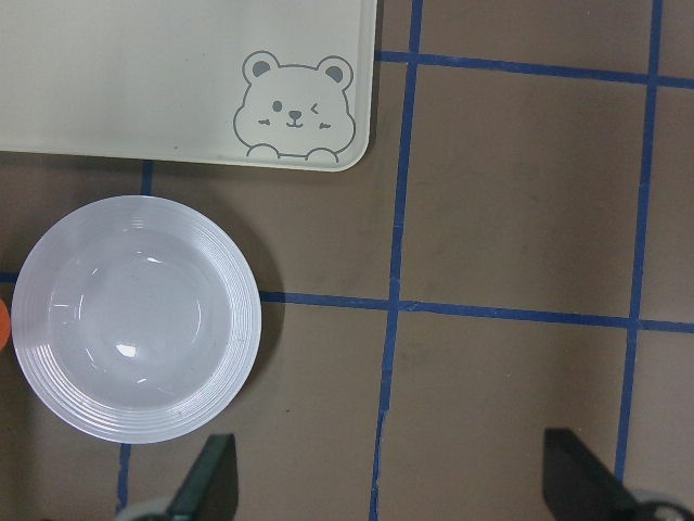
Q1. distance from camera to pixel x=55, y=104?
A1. 47.2 centimetres

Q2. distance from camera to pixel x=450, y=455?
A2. 48.8 centimetres

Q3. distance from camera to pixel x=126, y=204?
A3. 44.9 centimetres

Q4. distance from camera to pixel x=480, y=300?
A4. 48.7 centimetres

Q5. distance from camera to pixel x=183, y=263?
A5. 46.7 centimetres

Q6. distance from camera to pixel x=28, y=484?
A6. 47.9 centimetres

